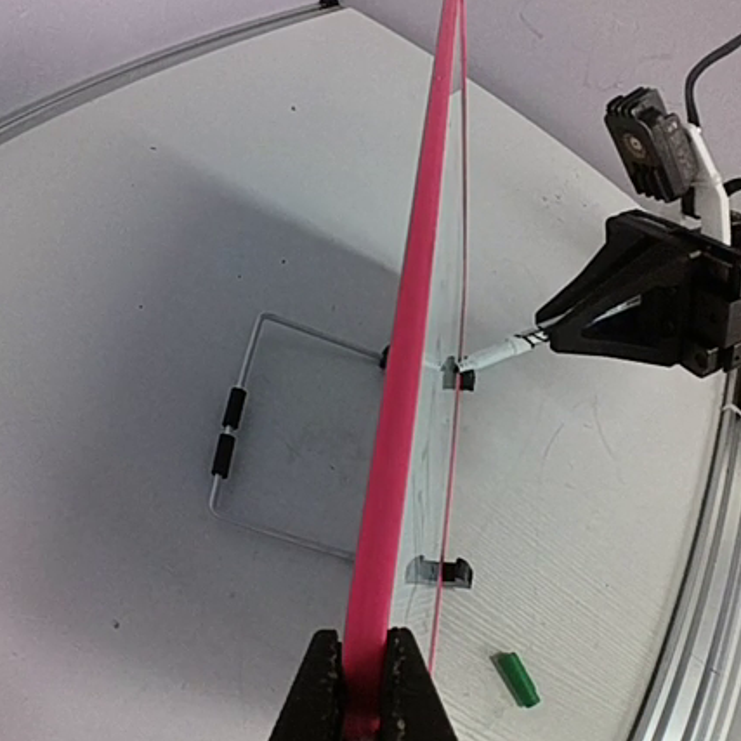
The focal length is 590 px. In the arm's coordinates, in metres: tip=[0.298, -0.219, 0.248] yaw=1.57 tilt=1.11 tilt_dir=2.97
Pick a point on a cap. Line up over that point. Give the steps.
Cap: pixel (519, 679)
Spot straight below the gripper: (227, 693)
Offset right in the picture ~ 0.182 m
Offset up in the picture ~ 0.011 m
Picture right, in the arm's axes = (cos(yaw), sin(yaw)) = (cos(1.57), sin(1.57)) = (0.001, 1.000)
Picture up, in the arm's axes = (-sin(yaw), cos(yaw)) = (-1.000, 0.001)
Move = offset right * picture right + offset up * picture up = 0.182 * (0.001, 1.000) + 0.011 * (-1.000, 0.001) = (-0.011, 0.182) m
Goal = tip + move = (0.298, -0.219) + (-0.011, 0.182) = (0.287, -0.037) m
Length of the move = sqrt((-0.011)**2 + 0.182**2) = 0.182 m
Lined up already (within 0.02 m)? 0.182 >= 0.02, so no
